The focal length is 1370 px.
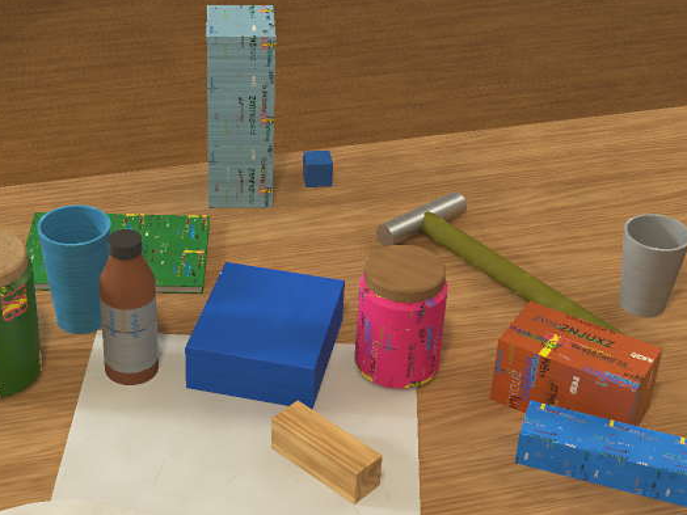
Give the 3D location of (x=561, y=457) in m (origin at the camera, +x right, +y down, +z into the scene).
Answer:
(0.188, 0.173, 1.202)

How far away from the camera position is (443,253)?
4.866 feet

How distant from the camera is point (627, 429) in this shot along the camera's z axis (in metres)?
1.213

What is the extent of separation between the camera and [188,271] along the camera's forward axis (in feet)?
4.647

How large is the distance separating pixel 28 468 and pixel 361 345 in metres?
0.325

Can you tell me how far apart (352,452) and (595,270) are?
425 mm

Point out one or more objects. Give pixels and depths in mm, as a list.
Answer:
- box (265,334): 1271 mm
- block (317,168): 1567 mm
- jar (400,316): 1239 mm

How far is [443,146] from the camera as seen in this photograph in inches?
65.75

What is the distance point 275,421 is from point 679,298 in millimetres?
480

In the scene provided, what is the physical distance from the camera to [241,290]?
132.6 centimetres

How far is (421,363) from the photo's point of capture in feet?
4.189

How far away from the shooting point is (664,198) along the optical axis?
62.78 inches

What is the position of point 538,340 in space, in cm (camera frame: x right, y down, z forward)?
(17.5, 7.4, 125.1)

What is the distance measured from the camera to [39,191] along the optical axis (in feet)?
5.072
